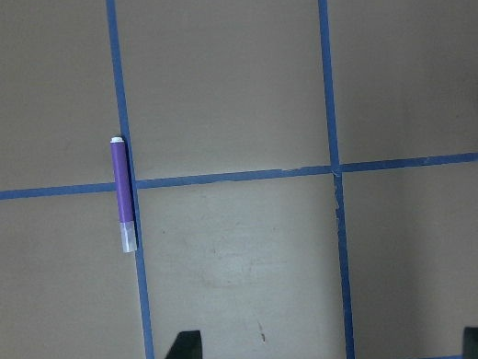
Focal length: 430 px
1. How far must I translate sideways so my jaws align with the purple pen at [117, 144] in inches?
left 8.6
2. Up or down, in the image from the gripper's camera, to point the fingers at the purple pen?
up
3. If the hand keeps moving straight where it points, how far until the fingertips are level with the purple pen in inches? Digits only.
13.1
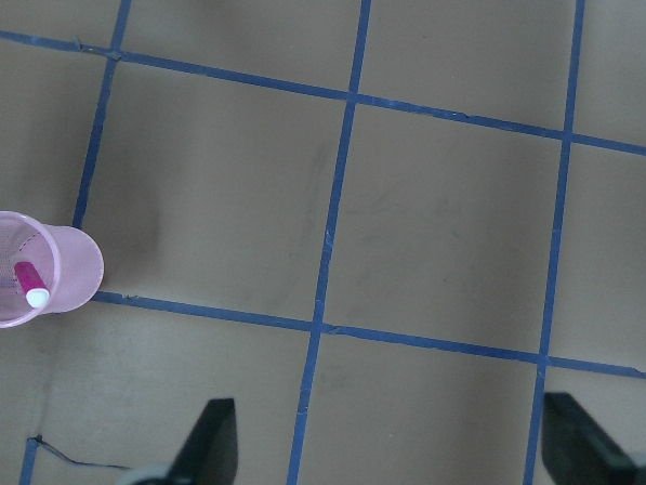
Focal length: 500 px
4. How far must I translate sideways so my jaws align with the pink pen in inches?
left 10.5
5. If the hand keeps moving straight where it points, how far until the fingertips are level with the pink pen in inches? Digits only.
9.4
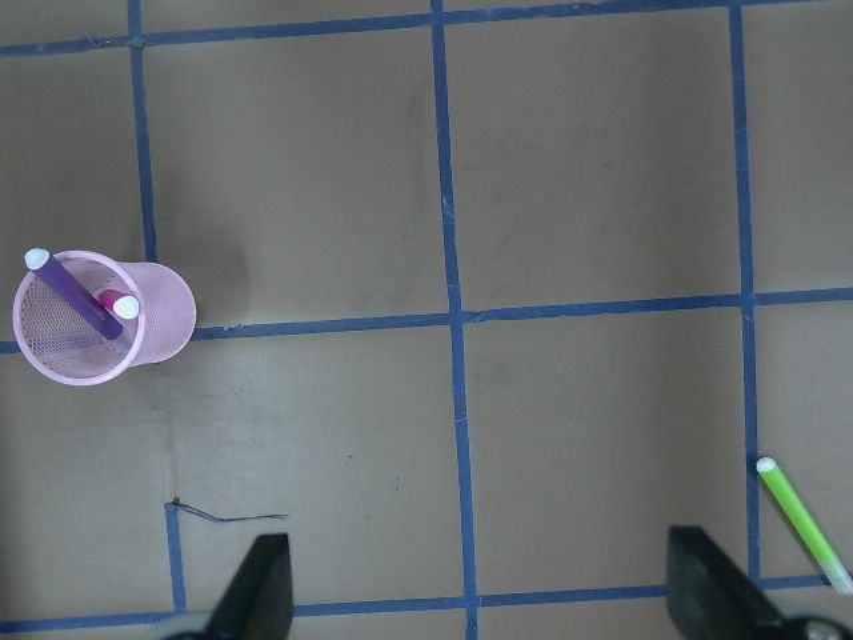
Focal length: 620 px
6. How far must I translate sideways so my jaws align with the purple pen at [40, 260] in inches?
left 9.5
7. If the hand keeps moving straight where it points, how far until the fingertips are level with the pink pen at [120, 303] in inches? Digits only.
9.6
